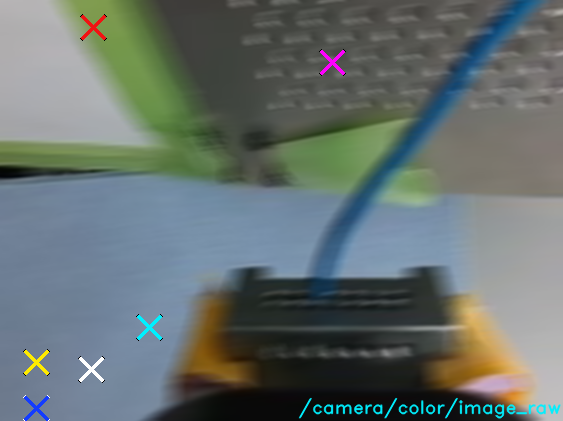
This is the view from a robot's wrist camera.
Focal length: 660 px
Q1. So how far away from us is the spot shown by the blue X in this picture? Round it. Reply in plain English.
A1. 64 centimeters.

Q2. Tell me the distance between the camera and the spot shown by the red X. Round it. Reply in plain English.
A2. About 33 centimeters from the camera.

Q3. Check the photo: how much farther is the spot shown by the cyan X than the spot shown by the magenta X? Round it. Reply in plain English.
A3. My estimate is 24 centimeters.

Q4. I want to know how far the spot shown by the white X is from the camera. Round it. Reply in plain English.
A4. It's 59 centimeters away.

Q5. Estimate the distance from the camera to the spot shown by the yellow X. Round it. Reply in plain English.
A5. Looks like 59 centimeters.

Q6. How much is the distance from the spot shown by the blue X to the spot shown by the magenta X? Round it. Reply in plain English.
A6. Straight line: 49 centimeters.

